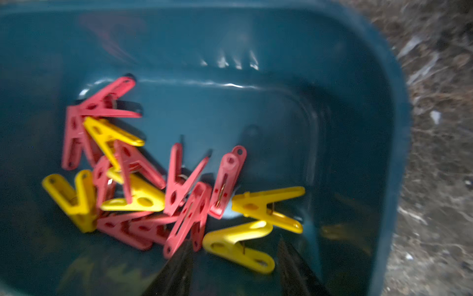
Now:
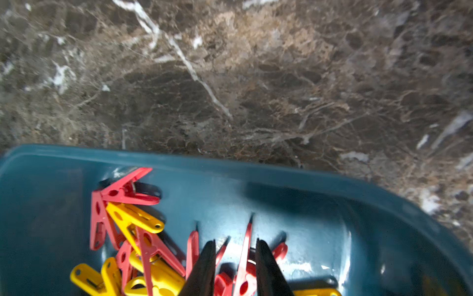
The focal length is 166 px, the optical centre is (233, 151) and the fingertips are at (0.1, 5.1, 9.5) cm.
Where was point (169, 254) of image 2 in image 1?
[149, 166]
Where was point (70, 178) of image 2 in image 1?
[47, 90]
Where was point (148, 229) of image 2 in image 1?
[128, 141]
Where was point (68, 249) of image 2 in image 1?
[38, 171]
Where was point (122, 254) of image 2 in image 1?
[98, 170]
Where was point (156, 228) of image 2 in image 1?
[137, 141]
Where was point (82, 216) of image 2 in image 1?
[55, 132]
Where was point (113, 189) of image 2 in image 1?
[92, 103]
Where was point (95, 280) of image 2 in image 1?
[69, 194]
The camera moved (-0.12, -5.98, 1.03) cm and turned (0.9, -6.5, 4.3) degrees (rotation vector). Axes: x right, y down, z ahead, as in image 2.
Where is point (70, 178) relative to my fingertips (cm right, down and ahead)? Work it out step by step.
Same point in image 1: (47, 90)
Lens distortion: small
Corrected for the turn = (47, 90) rotated by (-0.9, 6.5, -4.3) degrees = (82, 111)
Disparity in y = 111 - 178 = -67 px
Pixels from centre = 111 - 151 = -40 px
Depth = (focal length · move down - pixels from centre · move ahead) / disparity = (166 · (-5.98) - (-40) · 1.03) / (-67) = (-992.68 - (-41.2)) / (-67) = -951.48 / (-67) = 14.2 cm
Right of the camera ≈ -14.1 cm
Down from the camera ≈ 2.1 cm
From the fingertips = (right, down, depth) - fingertips = (-14.1, 2.1, 14.2) - (0.1, 5.1, 9.5) = (-14.2, -3.0, 4.7) cm
Between the fingers? no
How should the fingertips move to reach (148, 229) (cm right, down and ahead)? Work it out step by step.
Same point in image 1: (128, 141)
Lens distortion: small, but non-square pixels can throw off triangulation
Depth by eye ≈ 14.0 cm
Right of the camera ≈ -7.2 cm
Down from the camera ≈ 6.0 cm
From the fingertips = (right, down, depth) - fingertips = (-7.2, 6.0, 14.0) - (0.1, 5.1, 9.5) = (-7.3, 0.9, 4.5) cm
Between the fingers? no
